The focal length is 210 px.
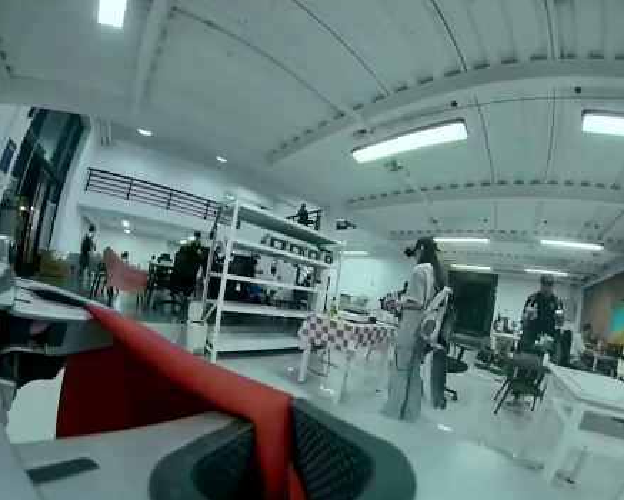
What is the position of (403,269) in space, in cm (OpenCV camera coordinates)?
(211.3, 40.2, 485.1)

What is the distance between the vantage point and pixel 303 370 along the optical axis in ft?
6.81

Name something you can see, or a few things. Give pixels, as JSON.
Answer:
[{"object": "cloth", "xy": [267, 492]}]

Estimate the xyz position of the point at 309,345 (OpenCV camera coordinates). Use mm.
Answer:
(-16, 959, 2048)

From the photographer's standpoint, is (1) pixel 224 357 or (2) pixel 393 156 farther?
(2) pixel 393 156

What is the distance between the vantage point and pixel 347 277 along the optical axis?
5762mm

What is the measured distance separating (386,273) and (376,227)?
110.0 cm

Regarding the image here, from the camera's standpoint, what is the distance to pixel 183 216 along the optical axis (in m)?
6.75

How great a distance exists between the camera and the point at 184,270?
3408 mm

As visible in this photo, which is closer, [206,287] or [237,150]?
[206,287]

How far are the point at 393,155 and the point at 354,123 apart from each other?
2.972 feet

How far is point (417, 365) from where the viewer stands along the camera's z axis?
157.6cm

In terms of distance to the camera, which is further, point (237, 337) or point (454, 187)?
point (454, 187)

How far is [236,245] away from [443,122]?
2.49 meters

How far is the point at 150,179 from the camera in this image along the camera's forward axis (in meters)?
6.00

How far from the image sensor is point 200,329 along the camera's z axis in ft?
7.30

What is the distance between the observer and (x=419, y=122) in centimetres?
212.2

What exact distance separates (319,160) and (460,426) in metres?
3.72
